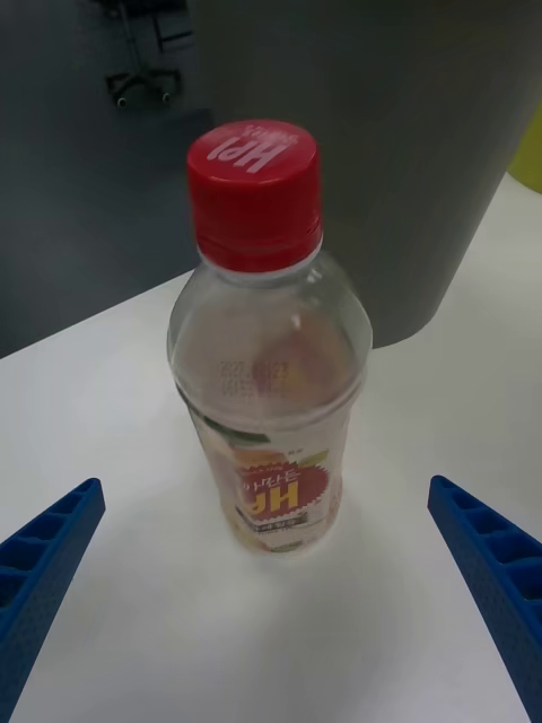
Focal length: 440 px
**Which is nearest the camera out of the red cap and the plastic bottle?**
The red cap.

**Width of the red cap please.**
2.9 centimetres.

